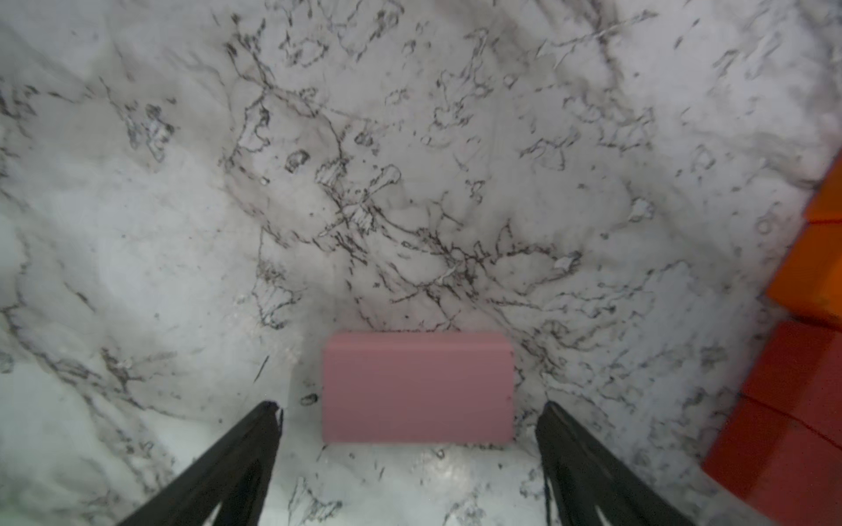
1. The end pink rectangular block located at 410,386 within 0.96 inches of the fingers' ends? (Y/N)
Y
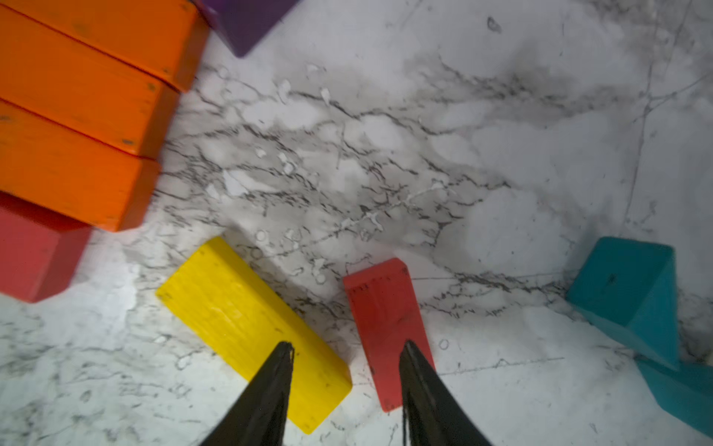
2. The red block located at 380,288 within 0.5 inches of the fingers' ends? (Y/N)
N
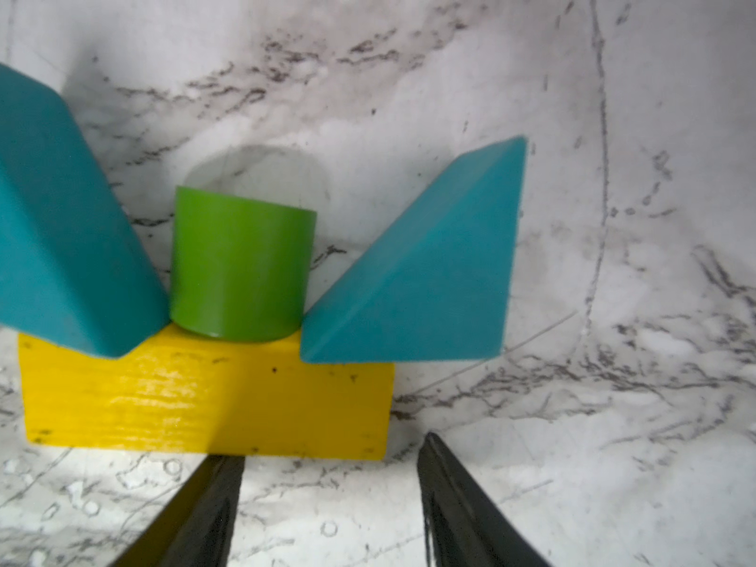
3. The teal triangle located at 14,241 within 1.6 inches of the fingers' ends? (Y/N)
N
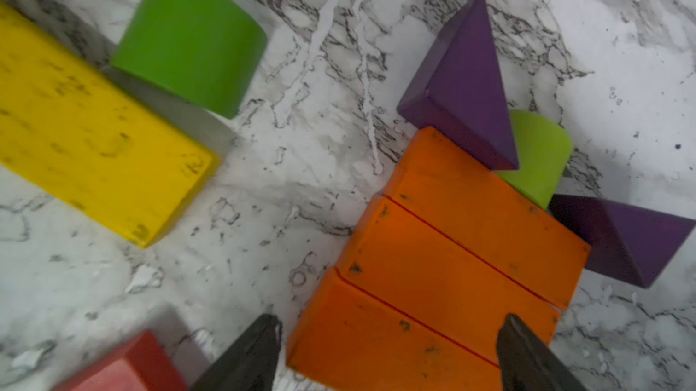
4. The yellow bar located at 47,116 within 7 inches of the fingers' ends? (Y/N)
Y
